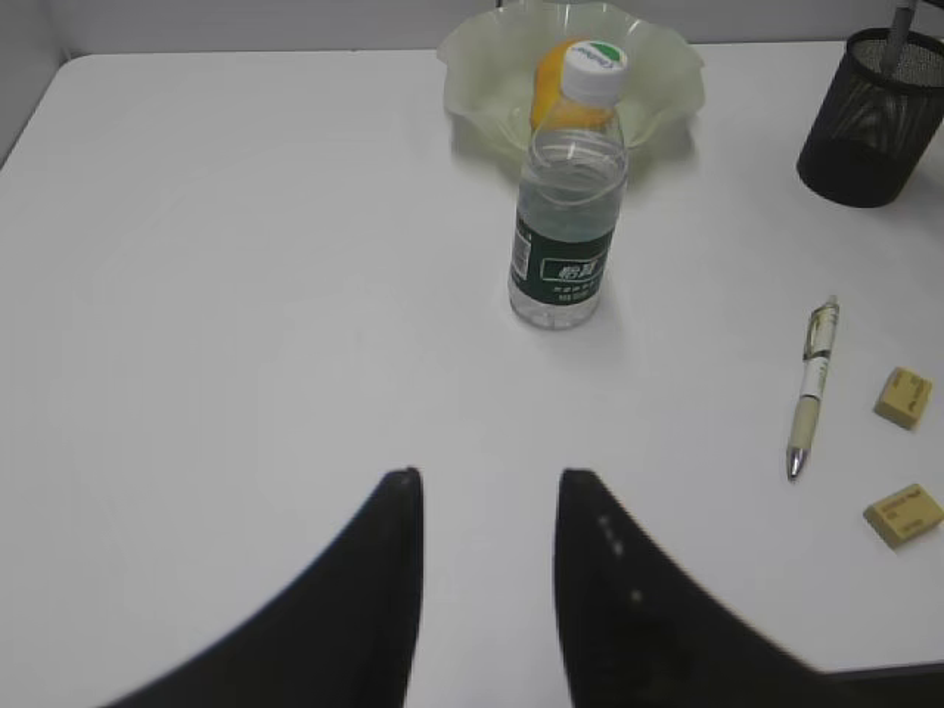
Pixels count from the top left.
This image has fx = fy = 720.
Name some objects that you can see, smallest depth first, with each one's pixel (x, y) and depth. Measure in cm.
- small tan block: [899, 518], 36.1 cm
- clear plastic water bottle: [574, 171], 36.7 cm
- small tan block: [903, 400], 40.6 cm
- white pen: [823, 320], 44.9 cm
- black mesh pen holder: [872, 129], 50.7 cm
- orange fruit: [549, 71], 56.8 cm
- pale green bowl: [491, 59], 61.5 cm

